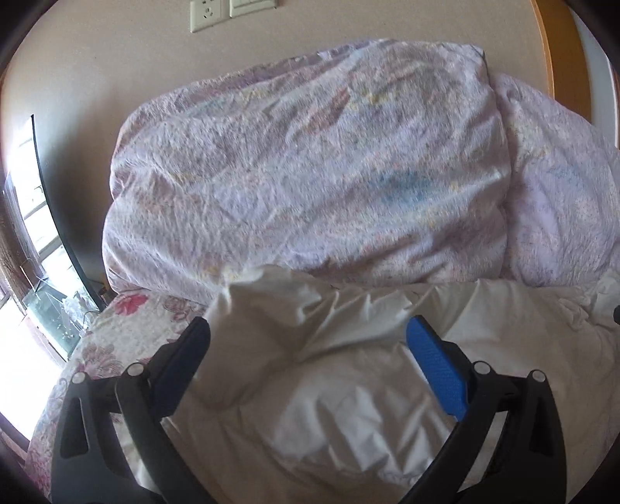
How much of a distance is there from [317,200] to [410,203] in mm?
93

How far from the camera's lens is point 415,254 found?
0.671 ft

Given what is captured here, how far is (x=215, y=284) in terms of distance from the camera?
0.817 feet

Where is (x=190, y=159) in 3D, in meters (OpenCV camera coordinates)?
(-0.151, -0.118, 0.258)

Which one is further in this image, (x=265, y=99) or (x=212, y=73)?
(x=212, y=73)

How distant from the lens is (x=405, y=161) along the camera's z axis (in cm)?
20.4

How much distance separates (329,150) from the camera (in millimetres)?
226

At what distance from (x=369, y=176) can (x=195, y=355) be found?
8.08 inches

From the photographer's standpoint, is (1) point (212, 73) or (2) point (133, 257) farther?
(1) point (212, 73)

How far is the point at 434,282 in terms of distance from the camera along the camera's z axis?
0.20 meters

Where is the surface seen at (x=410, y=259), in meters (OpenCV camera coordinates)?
(0.094, 0.006, 0.206)

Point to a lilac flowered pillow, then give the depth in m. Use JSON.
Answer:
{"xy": [302, 174], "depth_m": 0.236}

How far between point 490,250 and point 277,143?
0.863ft

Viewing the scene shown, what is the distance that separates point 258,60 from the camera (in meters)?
0.29

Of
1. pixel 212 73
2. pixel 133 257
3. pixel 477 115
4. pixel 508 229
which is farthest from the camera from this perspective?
pixel 212 73

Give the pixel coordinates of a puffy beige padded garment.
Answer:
(348,387)

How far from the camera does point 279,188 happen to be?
241mm

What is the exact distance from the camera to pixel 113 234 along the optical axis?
0.29 meters

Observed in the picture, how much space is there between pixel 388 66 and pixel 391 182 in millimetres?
141
